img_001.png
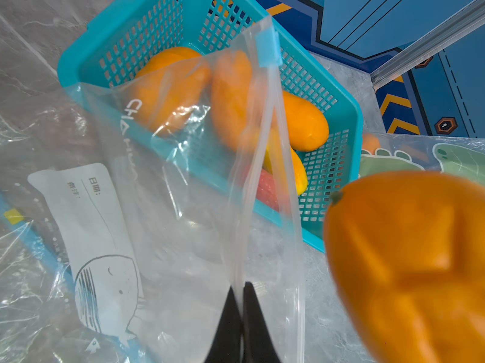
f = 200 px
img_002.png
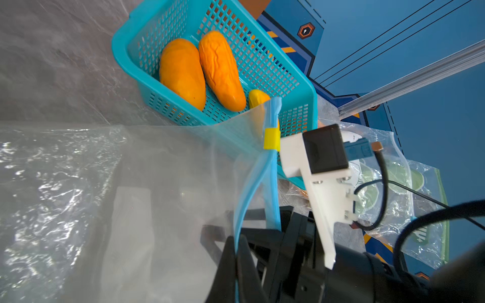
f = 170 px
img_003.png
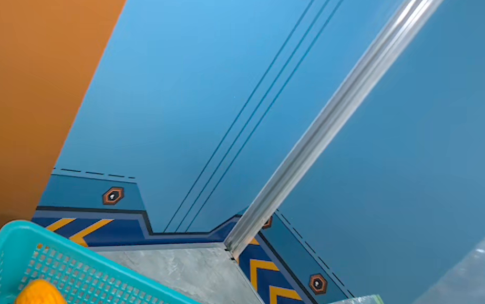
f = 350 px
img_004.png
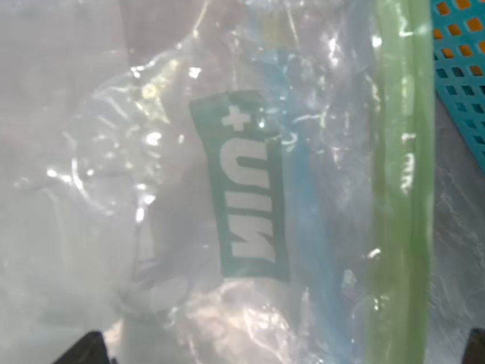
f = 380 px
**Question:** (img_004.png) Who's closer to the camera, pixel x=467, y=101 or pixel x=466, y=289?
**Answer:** Pixel x=467, y=101

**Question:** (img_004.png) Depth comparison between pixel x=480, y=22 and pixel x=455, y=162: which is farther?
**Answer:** Pixel x=455, y=162

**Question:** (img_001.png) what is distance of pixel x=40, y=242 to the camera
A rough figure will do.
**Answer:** 186 millimetres

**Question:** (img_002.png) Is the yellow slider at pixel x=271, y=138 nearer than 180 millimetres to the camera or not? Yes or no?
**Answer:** Yes

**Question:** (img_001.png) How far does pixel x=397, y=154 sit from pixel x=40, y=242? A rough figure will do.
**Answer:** 527 millimetres

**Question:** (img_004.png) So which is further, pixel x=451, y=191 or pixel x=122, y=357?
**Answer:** Pixel x=451, y=191

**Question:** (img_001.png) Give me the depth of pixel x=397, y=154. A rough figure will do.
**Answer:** 386 millimetres

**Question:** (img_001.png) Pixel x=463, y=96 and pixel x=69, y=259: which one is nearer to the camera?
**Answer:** Pixel x=69, y=259

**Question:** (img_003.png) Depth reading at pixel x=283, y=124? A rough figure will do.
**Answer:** 835 millimetres

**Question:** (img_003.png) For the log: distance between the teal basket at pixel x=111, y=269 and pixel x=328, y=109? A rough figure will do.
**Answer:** 614 millimetres

